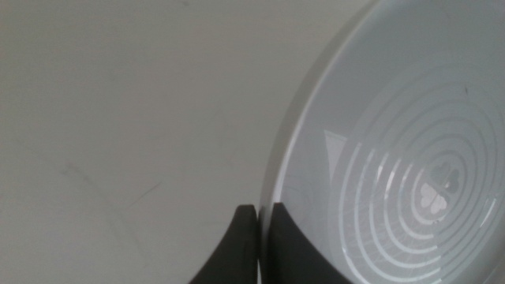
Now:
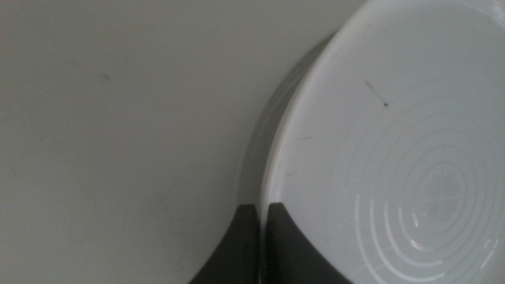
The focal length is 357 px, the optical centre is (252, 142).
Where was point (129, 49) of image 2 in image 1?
out of view
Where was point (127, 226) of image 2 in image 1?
[203, 126]
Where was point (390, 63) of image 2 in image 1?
out of view
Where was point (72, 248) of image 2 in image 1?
[163, 140]
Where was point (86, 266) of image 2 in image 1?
[172, 155]
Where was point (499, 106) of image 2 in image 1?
out of view
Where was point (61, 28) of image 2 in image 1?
out of view
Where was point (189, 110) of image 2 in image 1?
[253, 37]
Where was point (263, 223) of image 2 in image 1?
on the gripper
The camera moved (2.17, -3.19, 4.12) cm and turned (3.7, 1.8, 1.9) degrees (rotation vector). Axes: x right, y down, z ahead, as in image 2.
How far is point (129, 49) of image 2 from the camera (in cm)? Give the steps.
Same point in image 1: out of view, so can't triangulate
Depth ~ 16.1 cm
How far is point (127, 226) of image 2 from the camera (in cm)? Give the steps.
Same point in image 1: (203, 126)
Lens distortion: small
Without the rotation = (203, 126) rotated by (-3.7, -1.8, -1.9) degrees = (191, 151)
Parallax in y = 151 - 226 = -75 px
Pixels from centre = 151 - 142 = 9 px
Depth = (focal length * move down - pixels from centre * move ahead) / parallax = (357 * (-3.19) - 9 * 4.12) / (-75) = (-1138.83 - 37.08) / (-75) = -1175.91 / (-75) = 15.7 cm
